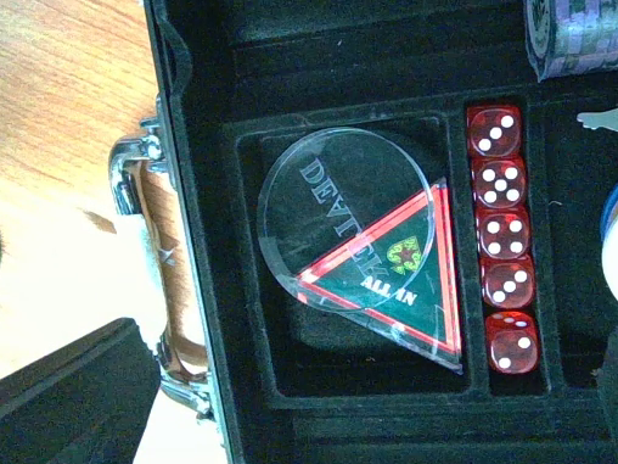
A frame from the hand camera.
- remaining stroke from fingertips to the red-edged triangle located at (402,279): 0.062 metres.
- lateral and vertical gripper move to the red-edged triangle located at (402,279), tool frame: Right: 0.009 metres and down: 0.032 metres.
